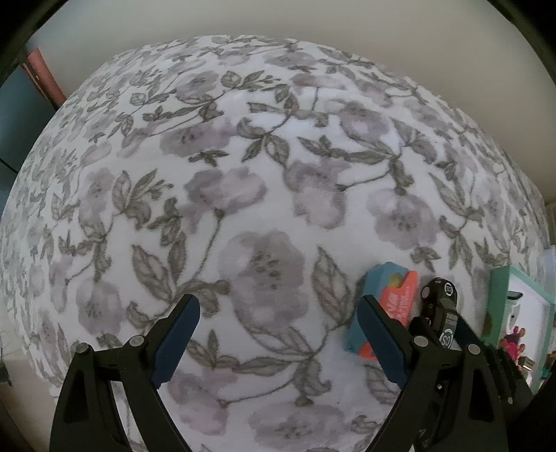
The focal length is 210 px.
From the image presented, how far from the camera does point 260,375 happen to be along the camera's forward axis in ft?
0.427

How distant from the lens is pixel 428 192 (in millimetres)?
170

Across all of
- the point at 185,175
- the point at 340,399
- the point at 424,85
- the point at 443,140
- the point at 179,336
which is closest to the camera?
the point at 179,336

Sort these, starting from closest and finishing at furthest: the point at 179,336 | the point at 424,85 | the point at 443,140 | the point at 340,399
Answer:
the point at 179,336 → the point at 340,399 → the point at 443,140 → the point at 424,85

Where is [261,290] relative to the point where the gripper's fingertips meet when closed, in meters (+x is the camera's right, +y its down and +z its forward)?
(-0.010, 0.002, 0.017)

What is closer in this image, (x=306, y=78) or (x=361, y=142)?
(x=361, y=142)

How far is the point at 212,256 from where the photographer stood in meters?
0.153

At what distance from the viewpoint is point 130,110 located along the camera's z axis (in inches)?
8.12

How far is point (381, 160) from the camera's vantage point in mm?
177

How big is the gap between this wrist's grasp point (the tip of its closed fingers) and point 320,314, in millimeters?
38

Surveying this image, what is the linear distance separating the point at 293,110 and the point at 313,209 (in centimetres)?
11.3

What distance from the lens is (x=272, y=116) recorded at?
18.2 centimetres

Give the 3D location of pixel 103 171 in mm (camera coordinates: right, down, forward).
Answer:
(-199, -77, 176)

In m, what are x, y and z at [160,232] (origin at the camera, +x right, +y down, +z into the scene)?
(-0.096, -0.005, 0.157)

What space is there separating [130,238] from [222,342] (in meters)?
0.118

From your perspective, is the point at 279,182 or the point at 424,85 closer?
the point at 279,182

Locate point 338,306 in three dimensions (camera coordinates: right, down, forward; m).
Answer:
(0.045, 0.048, 0.144)

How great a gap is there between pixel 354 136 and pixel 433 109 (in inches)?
7.16

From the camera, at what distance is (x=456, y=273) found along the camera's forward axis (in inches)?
5.84

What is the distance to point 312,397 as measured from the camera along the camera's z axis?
0.410 ft

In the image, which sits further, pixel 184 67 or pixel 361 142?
pixel 184 67

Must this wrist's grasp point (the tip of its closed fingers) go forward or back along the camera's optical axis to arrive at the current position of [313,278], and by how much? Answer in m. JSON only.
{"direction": "forward", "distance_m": 0.019}

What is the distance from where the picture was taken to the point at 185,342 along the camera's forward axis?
0.282ft

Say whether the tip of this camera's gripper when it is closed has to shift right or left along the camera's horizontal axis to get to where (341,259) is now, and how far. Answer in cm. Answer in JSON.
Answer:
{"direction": "right", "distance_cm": 4.8}

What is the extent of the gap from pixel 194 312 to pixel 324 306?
0.089 m

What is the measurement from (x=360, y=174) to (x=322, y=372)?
0.164 m

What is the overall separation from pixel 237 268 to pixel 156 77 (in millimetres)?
332
